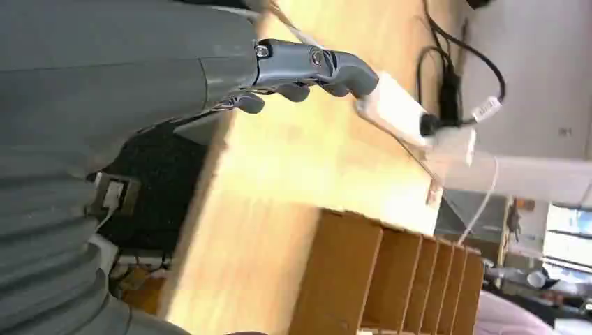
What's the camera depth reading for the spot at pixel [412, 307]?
around 30.5cm
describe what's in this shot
A grey robot arm and hand reach over a light wood table toward a white object with a black plug and cables, with a brown divided organizer nearby and a blurry room behind.
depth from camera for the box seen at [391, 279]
around 30.4cm
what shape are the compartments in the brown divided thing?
They look like narrow rectangular slots set side by side.
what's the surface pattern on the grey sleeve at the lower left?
ridged folds, like a bellows
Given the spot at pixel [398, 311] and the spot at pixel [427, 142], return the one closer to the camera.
the spot at pixel [398, 311]
